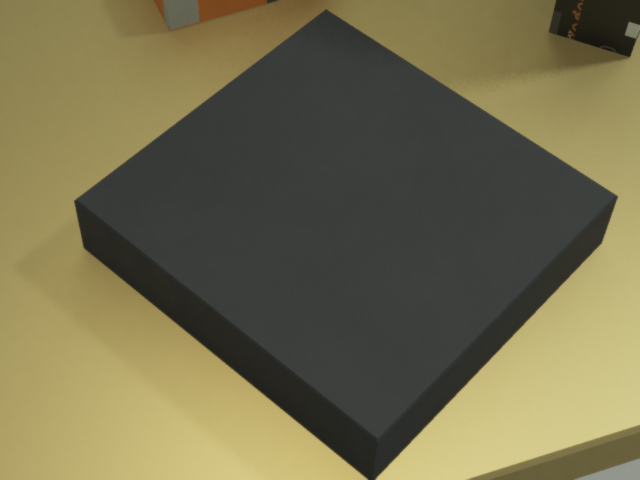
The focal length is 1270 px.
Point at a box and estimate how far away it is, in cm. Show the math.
Position in the image: (346, 235)
Endpoints: (203, 102), (502, 346)
Apparent size = sqrt((502 - 203)^2 + (346 - 102)^2) = 386 px
True size: about 15.8 cm
Depth = focal length * true size / apparent size = 1270 * 15.8 / 386 = 52.0 cm
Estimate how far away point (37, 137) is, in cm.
55.6
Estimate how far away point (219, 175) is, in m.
0.50
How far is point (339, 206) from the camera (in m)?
0.50
